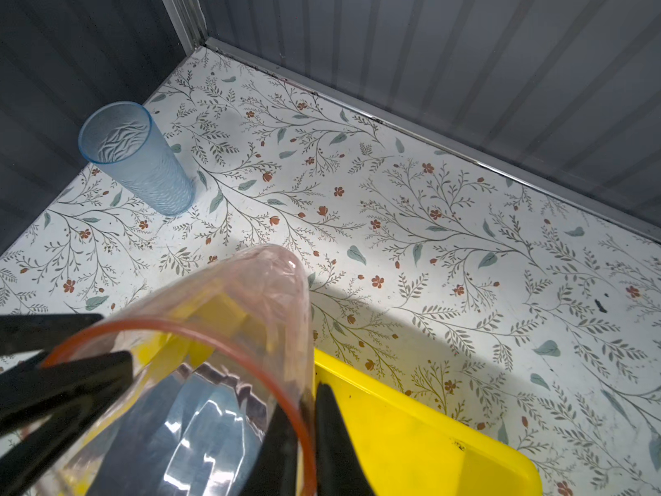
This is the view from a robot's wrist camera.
Prompt: How far is the blue tumbler near [135, 158] from me, looking through this camera (millimetres)?
Response: I'd say 288 millimeters.

Prompt: In terms of distance from the camera, does the spot at pixel [439, 361] exceed the spot at pixel [134, 69]?
Response: no

Prompt: Along the viewing direction, how far away is the spot at pixel [525, 140] (millimetres)?
Response: It's roughly 439 millimeters from the lens.

Prompt: What depth would a depth sensor at the camera report for the spot at pixel [561, 318] (millimetres)?
Response: It's roughly 384 millimeters from the lens.

Prompt: Estimate depth: the spot at pixel [495, 137]. Answer in millimetres.
Response: It's 459 millimeters away.

